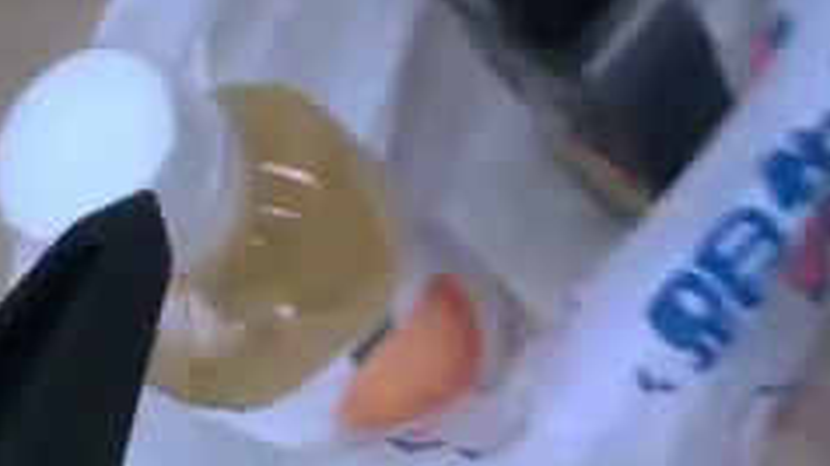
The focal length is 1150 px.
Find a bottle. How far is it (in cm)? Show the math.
Location: (341, 334)
Edges: (58, 67), (434, 443)
Size in the image = √((434 − 58)² + (443 − 67)²) = 532 px
True size ≈ 10.5 cm
Distance = focal length × true size ÷ size in the image = 1150 × 10.5 ÷ 532 = 22.7 cm
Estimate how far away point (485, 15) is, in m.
0.276
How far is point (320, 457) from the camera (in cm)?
24.9
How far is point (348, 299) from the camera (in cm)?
22.4
